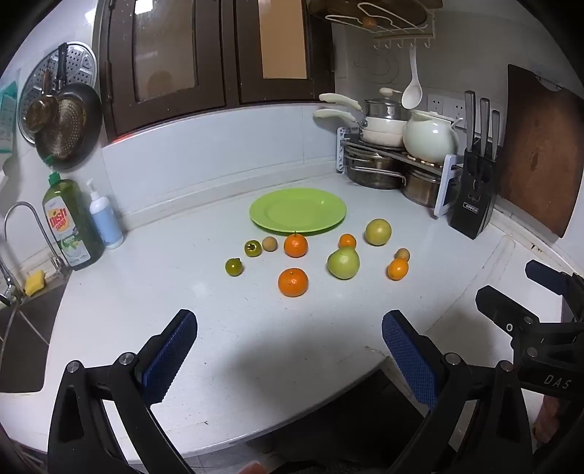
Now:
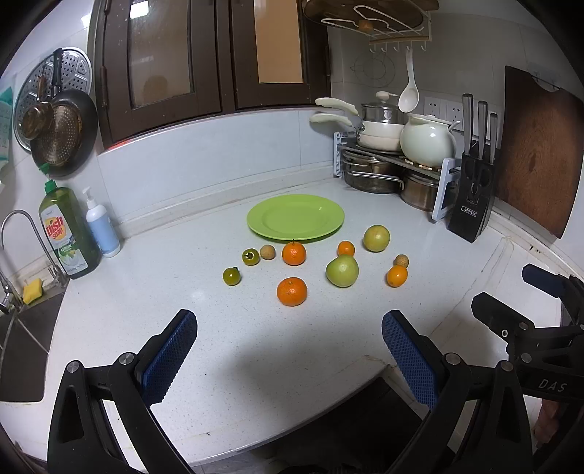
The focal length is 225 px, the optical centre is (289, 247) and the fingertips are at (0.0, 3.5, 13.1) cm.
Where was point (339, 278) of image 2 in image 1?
[340, 270]
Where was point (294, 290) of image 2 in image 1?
[295, 280]
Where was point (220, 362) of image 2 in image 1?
[220, 351]
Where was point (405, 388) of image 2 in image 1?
[404, 382]
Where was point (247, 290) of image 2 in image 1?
[248, 280]
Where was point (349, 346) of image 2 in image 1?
[348, 338]
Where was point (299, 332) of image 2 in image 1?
[299, 323]
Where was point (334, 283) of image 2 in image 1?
[335, 274]
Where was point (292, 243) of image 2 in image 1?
[294, 235]
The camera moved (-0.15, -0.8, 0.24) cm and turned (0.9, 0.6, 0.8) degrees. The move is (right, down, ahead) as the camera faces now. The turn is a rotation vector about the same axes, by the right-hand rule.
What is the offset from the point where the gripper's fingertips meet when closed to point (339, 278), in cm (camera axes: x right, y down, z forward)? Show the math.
Same point in image 1: (340, 270)
Lens distortion: small
With the camera's turn undone = (340, 270) rotated by (-0.9, -0.6, -0.8) degrees = (338, 273)
Shift in y = 273 - 278 = -5 px, too small to triangulate
Estimated depth ≈ 31.8 cm
Right of the camera = (x - centre x) × depth / focal length = (339 - 289) × 31.8 / 225 = 7.1 cm
Down from the camera = (y - centre y) × depth / focal length = (278 - 247) × 31.8 / 225 = 4.4 cm
Offset = (right, down, depth) - fingertips = (7.1, 4.4, 31.8) - (0.0, 3.5, 13.1) = (7.1, 0.9, 18.7) cm
Would closing now pinch that exact spot? no
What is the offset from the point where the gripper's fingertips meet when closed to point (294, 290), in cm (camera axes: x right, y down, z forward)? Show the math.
Same point in image 1: (295, 280)
Lens distortion: small
With the camera's turn undone = (295, 280) rotated by (-0.9, -0.6, -0.8) degrees = (293, 284)
Shift in y = 284 - 290 = -6 px, too small to triangulate
Estimated depth ≈ 29.9 cm
Right of the camera = (x - centre x) × depth / focal length = (294 - 289) × 29.9 / 225 = 0.7 cm
Down from the camera = (y - centre y) × depth / focal length = (290 - 247) × 29.9 / 225 = 5.7 cm
Offset = (right, down, depth) - fingertips = (0.7, 5.7, 29.9) - (0.0, 3.5, 13.1) = (0.7, 2.2, 16.8) cm
Would closing now pinch that exact spot? no
